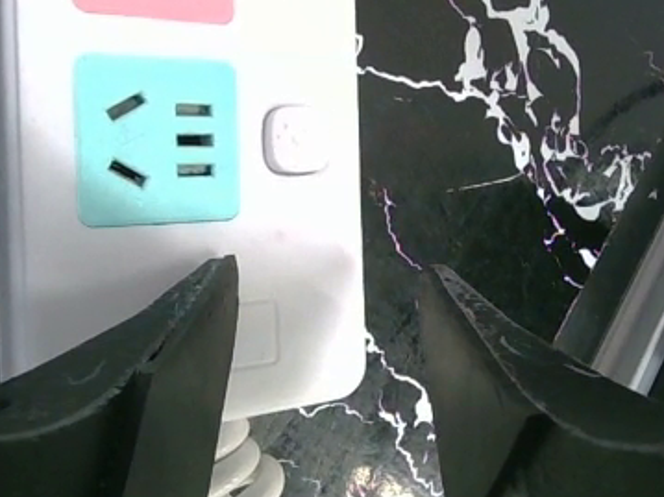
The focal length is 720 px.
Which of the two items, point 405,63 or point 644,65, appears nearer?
point 405,63

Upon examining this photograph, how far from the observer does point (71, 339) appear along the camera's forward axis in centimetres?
13.9

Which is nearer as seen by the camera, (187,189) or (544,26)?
(187,189)

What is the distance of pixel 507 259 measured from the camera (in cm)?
23.7

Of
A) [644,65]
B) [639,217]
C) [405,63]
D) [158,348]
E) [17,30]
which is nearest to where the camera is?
[158,348]

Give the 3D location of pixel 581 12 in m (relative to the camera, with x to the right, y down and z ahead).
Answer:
(0.089, -0.084, 0.249)

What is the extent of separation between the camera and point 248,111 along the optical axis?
15.5cm

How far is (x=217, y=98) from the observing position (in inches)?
5.93

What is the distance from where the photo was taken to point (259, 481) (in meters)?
0.166

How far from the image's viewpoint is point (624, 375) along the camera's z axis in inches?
10.93

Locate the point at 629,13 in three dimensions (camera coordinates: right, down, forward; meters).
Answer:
(0.111, -0.088, 0.263)

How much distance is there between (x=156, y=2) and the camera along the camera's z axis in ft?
0.467

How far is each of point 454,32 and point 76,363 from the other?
167 mm

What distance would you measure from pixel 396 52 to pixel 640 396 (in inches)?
5.77

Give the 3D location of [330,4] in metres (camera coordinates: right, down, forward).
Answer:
(0.000, -0.057, 0.164)

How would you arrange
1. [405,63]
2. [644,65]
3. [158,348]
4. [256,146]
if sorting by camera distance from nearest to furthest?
[158,348] < [256,146] < [405,63] < [644,65]

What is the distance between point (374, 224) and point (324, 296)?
49 mm

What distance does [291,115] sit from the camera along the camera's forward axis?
0.523ft

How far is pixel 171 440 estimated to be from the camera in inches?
4.11

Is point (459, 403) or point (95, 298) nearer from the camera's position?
point (459, 403)

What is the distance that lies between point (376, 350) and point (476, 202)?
0.058m

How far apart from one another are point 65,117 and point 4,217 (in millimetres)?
22

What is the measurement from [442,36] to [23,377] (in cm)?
16.9
